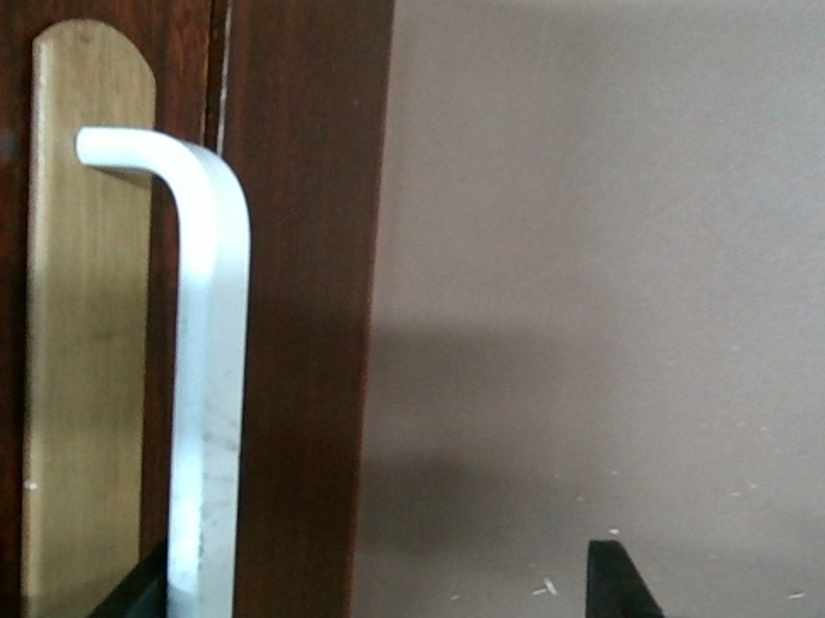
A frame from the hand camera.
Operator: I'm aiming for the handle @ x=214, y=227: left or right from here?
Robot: Left.
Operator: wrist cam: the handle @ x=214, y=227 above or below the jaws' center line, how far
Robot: Up 8.3 centimeters.
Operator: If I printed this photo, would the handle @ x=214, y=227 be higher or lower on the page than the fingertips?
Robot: Higher.
